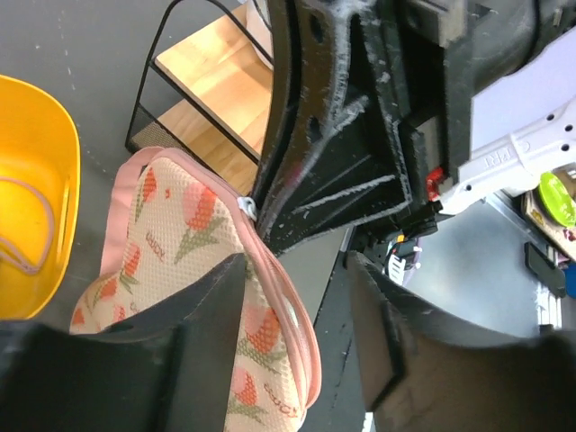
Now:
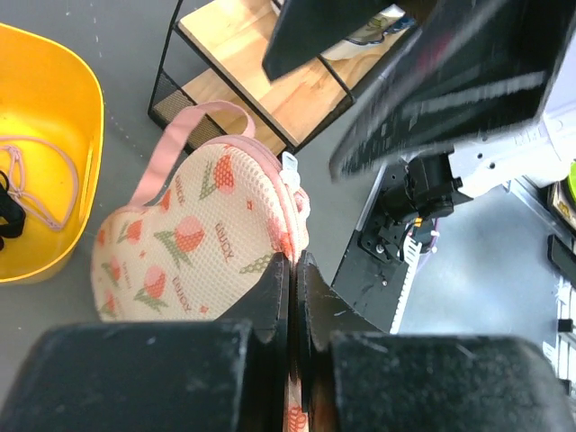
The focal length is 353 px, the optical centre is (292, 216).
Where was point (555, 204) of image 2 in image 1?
[529, 212]
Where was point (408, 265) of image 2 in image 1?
[393, 282]
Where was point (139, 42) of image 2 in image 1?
[114, 74]
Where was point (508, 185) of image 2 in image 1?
[485, 197]
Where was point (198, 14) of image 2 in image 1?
[174, 51]
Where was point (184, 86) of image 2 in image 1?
[160, 117]
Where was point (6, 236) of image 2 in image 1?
out of view
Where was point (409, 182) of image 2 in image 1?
hidden
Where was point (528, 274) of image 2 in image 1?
[508, 282]
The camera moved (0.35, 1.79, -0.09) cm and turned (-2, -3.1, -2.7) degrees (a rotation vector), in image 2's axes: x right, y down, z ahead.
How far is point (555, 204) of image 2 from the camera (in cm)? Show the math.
Match in image 1: (529, 212)
Lens distortion: small
Without the rotation = (529, 212) rotated by (2, 3.1, 2.7) degrees = (558, 211)
Disparity in y = 211 - 204 = 7 px, too small to triangulate
Depth by eye ≈ 79.5 cm
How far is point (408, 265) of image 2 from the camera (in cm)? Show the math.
Match in image 1: (393, 282)
Lens distortion: small
Without the rotation = (393, 282) rotated by (2, 3.1, 2.7) degrees = (410, 276)
Disparity in y = 276 - 265 = 11 px
Pixels from centre = 276 - 216 = 60 px
Depth = (focal length · move down - pixels from centre · move ahead) / disparity = (353 · 1.79 - 60 · (-0.09)) / 11 = (631.87 - (-5.4)) / 11 = 637.27 / 11 = 57.9 cm
